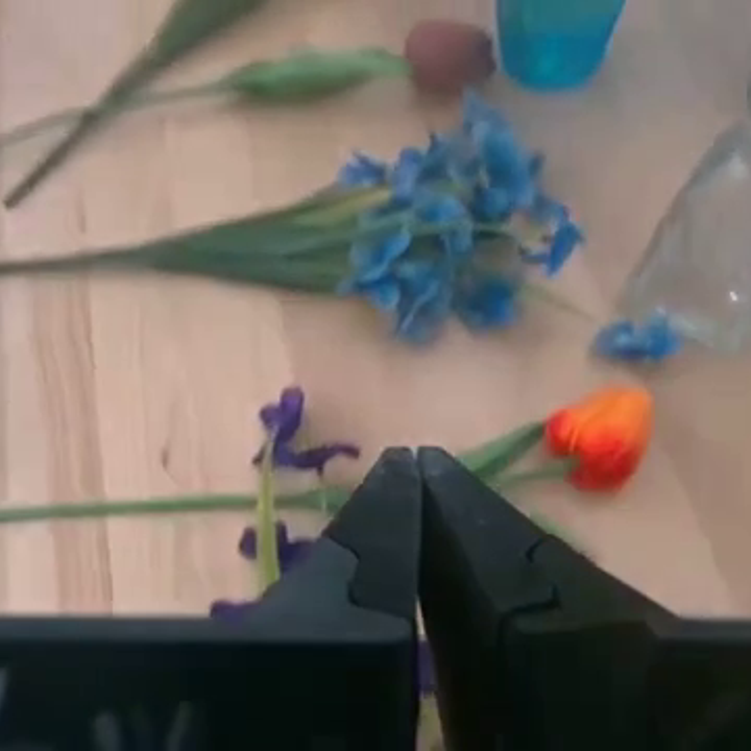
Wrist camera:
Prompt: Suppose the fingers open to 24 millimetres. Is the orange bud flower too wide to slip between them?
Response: yes

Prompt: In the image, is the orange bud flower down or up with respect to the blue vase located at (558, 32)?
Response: down

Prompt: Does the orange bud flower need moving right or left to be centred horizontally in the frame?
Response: left

